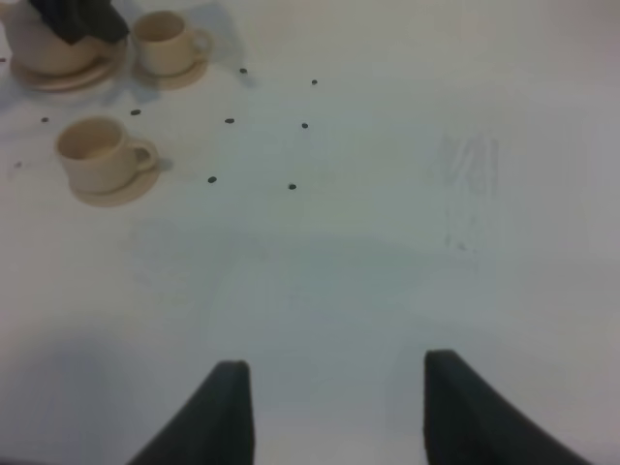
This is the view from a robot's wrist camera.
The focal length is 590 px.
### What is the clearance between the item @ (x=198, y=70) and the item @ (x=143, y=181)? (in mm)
101 millimetres.

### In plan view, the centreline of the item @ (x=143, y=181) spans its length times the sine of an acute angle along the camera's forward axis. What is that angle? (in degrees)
23 deg.

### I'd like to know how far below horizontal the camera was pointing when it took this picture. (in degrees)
52 deg.

